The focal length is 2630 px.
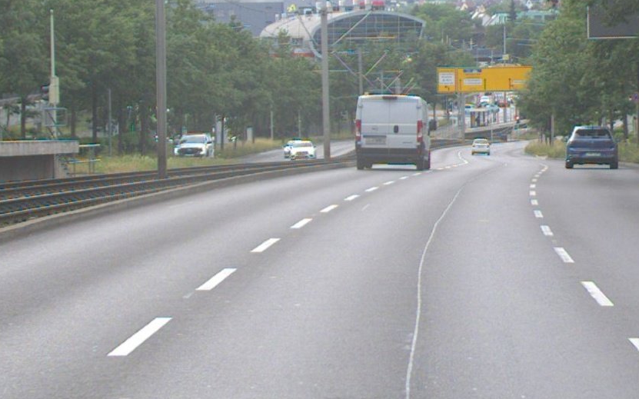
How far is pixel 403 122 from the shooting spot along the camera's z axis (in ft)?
255

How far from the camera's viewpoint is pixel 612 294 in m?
23.6

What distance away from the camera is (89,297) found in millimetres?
22705

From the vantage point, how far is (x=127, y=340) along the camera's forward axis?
18.4 metres

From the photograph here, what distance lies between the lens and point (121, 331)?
63.4ft

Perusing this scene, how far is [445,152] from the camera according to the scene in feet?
254

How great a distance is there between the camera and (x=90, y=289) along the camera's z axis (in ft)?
78.2

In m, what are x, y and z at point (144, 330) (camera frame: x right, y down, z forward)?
(-1.27, 0.94, 19.23)

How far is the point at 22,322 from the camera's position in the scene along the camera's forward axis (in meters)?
20.1

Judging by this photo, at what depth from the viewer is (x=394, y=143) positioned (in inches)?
3051
